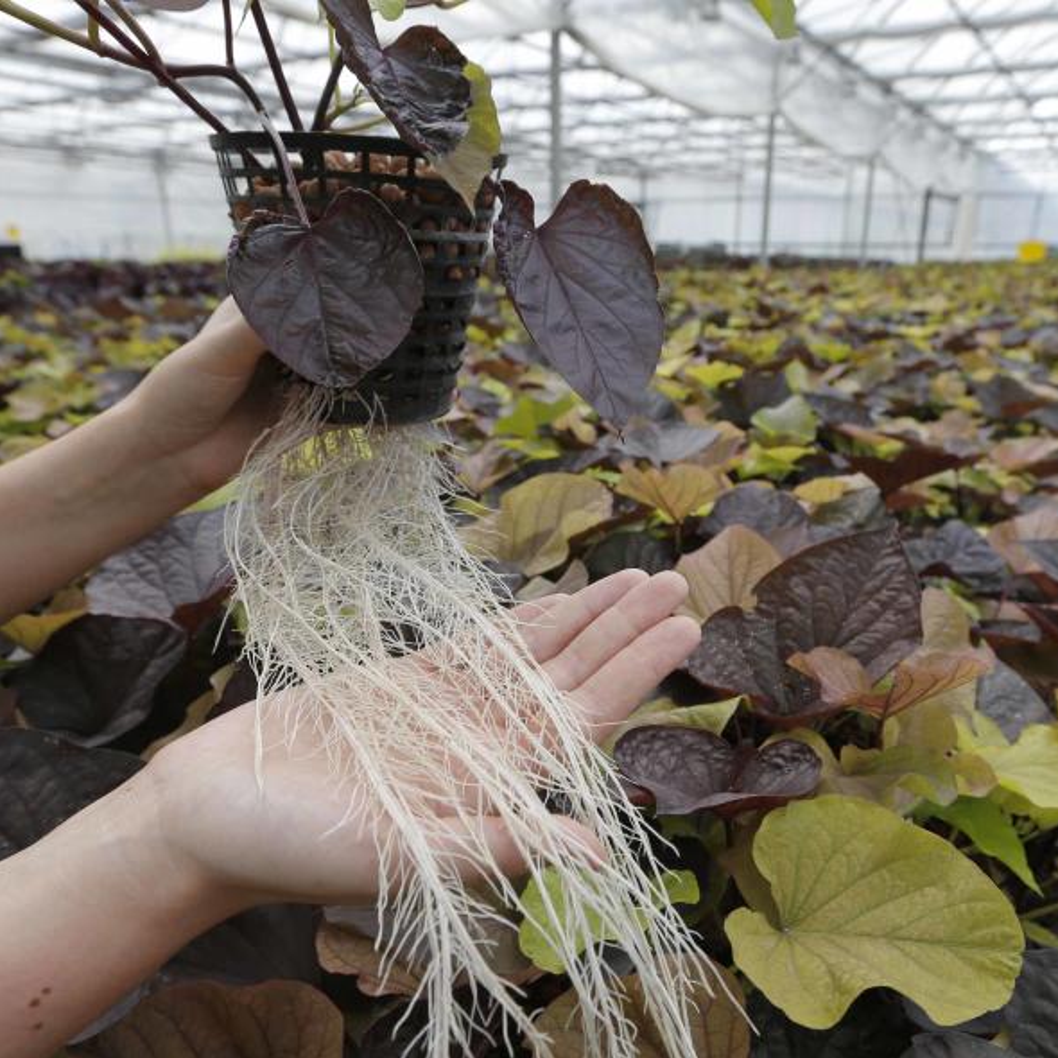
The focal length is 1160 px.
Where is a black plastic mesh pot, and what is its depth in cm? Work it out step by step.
Location: (427, 230)
Endpoints: (302, 133), (452, 395)
Size in the image = sqrt((452 - 302)**2 + (395 - 133)**2) = 302 px
True size ~ 10.3 cm
Distance = focal length * true size / size in the image = 1160 * 10.3 / 302 = 39.6 cm
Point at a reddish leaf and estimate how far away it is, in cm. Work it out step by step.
Location: (585, 291)
Endpoints: (511, 182), (635, 415)
Size in the image = sqrt((635 - 511)**2 + (415 - 182)**2) = 264 px
True size ~ 8.5 cm
Distance = focal length * true size / size in the image = 1160 * 8.5 / 264 = 37.3 cm
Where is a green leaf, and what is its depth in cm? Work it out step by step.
Location: (872, 915)
Endpoints: (761, 872), (1019, 958)
Size in the image = sqrt((1019 - 761)**2 + (958 - 872)**2) = 272 px
True size ~ 8.2 cm
Distance = focal length * true size / size in the image = 1160 * 8.2 / 272 = 35.0 cm
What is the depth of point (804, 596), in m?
0.465
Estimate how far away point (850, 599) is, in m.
0.463
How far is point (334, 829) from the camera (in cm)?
32.3
